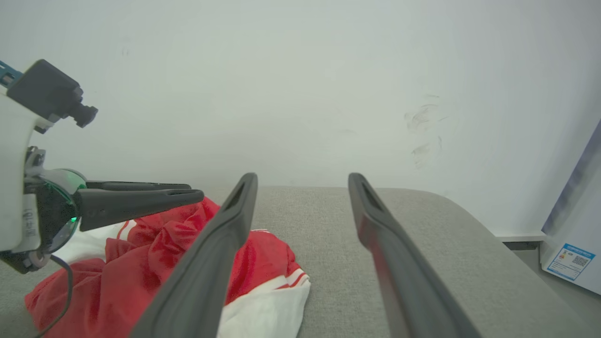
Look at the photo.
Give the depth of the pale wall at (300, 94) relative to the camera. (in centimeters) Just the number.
56.7
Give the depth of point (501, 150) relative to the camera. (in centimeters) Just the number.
62.8
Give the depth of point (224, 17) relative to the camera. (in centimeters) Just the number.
50.1
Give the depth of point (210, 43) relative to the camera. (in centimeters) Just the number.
52.2
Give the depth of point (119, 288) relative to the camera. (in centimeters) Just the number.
17.9
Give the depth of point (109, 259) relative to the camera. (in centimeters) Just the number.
22.7
